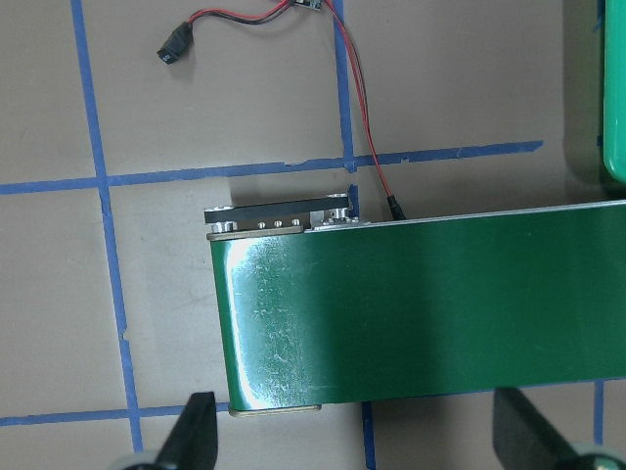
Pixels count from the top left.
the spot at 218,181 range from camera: 17.1 inches.
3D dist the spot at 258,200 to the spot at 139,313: 6.5 inches.
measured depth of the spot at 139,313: 17.8 inches.
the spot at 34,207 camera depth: 17.2 inches.
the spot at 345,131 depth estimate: 16.9 inches.
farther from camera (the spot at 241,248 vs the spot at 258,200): The spot at 258,200.
